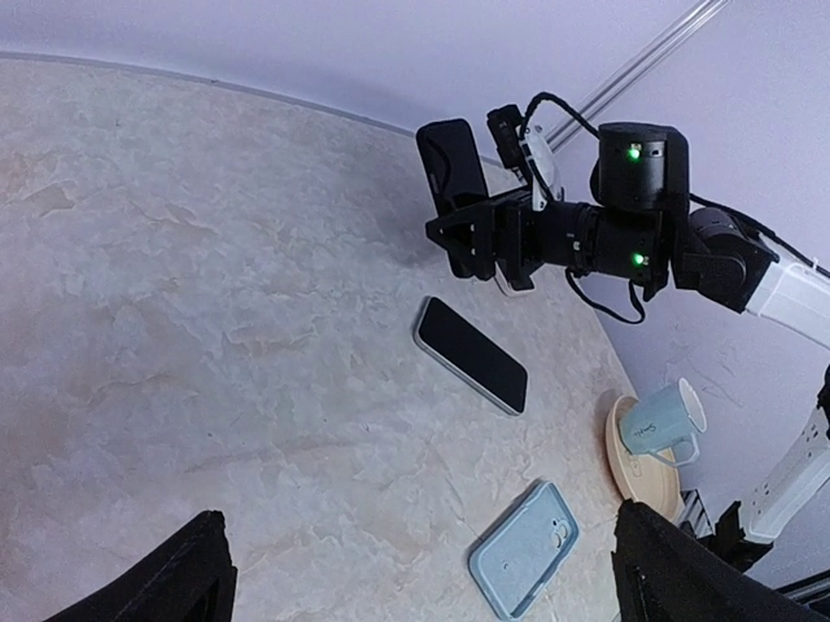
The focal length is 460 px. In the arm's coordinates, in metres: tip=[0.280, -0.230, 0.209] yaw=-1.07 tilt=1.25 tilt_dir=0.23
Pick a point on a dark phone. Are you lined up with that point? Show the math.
Dark phone: at (448, 149)
Where the gripper would land if it went straight down: (209, 579)
Offset right in the image ≈ 0.096 m
Offset up in the image ≈ 0.360 m
Image right, in the arm's axes = (cos(yaw), sin(yaw)) = (cos(-1.07), sin(-1.07)) = (0.480, -0.877)
Image up, in the arm's axes = (-sin(yaw), cos(yaw)) = (0.877, 0.480)
Move = offset right * image right + offset up * image up = 0.096 * (0.480, -0.877) + 0.360 * (0.877, 0.480) = (0.362, 0.089) m
Target = tip + move = (0.280, -0.230) + (0.362, 0.089) = (0.642, -0.141) m
Distance to move = sqrt(0.362^2 + 0.089^2) = 0.373 m
Lined up (within 0.02 m)? 0.373 >= 0.02, so no
